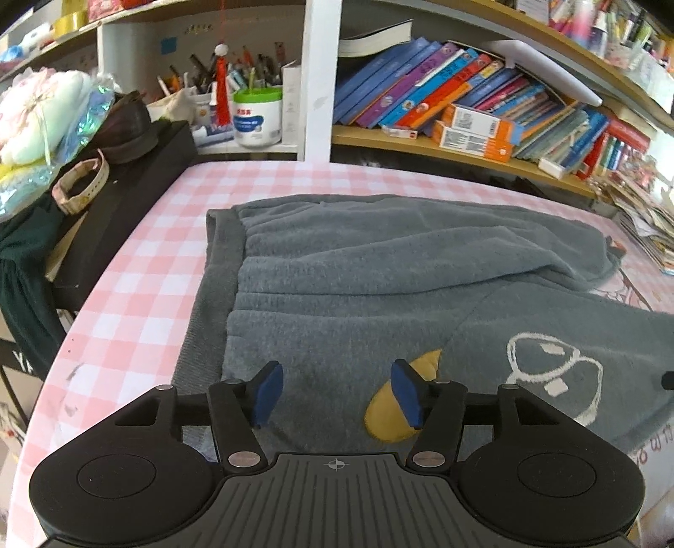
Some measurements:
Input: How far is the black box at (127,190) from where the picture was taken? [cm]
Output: 29.6 cm
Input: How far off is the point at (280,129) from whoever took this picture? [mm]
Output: 489 mm
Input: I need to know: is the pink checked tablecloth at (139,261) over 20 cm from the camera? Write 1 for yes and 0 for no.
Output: 1
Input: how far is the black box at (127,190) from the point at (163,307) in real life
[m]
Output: 0.183 m
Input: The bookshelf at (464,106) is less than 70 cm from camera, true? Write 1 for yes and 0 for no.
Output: 1
